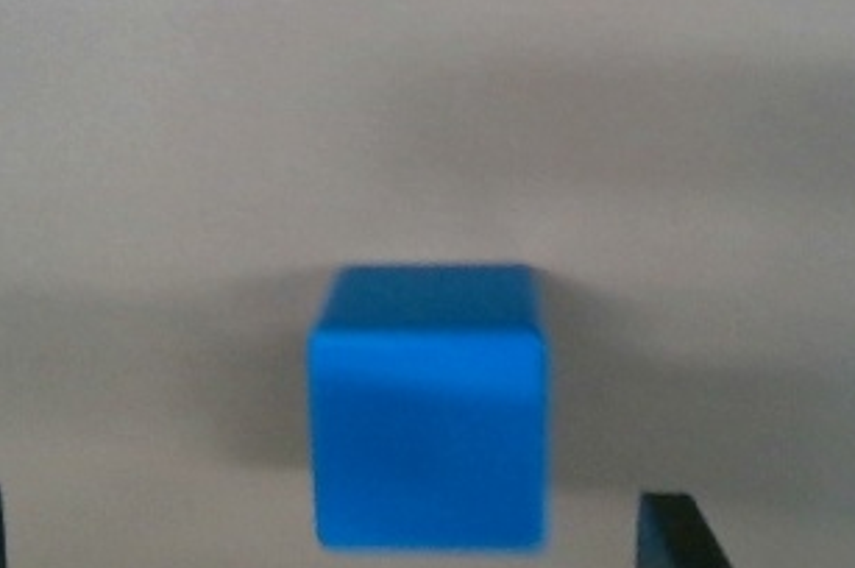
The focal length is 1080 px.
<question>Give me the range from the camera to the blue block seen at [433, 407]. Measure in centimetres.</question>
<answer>22.2 centimetres</answer>
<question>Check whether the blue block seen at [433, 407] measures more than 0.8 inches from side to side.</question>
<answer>Yes</answer>
